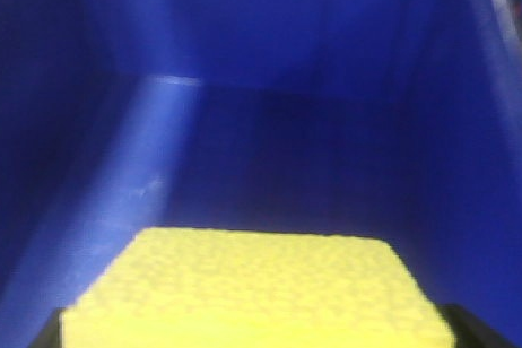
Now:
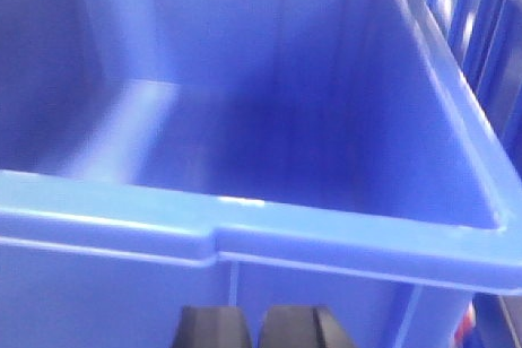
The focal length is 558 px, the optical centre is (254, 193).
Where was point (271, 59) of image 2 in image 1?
[312, 55]
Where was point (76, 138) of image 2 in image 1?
[91, 175]
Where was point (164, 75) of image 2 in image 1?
[185, 70]
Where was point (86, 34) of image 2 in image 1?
[92, 32]
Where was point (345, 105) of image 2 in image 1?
[398, 107]
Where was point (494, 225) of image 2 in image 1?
out of view
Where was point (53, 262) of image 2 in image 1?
out of view
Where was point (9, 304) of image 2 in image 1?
out of view
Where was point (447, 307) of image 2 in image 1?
out of view
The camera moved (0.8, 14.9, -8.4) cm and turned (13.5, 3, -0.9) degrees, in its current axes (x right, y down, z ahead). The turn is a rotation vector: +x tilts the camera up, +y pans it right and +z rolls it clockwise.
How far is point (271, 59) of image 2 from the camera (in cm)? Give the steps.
Match in image 1: (312, 55)
Lens distortion: small
With the camera's turn undone = (312, 55) rotated by (-13.5, -3, 0.9) degrees = (282, 190)
Disparity in y = 190 - 59 = 131 px
Pixels from centre = 190 - 193 = -3 px
Depth = (focal length × move down - pixels from centre × move ahead) / disparity = (558 × 14.9 - (-3) × (-8.4)) / 131 = (8314.2 - 25.2) / 131 = 8289 / 131 = 63.3 cm
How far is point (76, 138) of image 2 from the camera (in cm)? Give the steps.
Match in image 1: (91, 175)
Lens distortion: small
With the camera's turn undone = (91, 175) rotated by (-13.5, -3, 0.9) degrees = (54, 306)
Disparity in y = 306 - 138 = 168 px
Pixels from centre = 306 - 193 = 113 px
Depth = (focal length × move down - pixels from centre × move ahead) / disparity = (558 × 14.9 - 113 × (-8.4)) / 168 = (8314.2 - (-949.2)) / 168 = 9263.4 / 168 = 55.1 cm
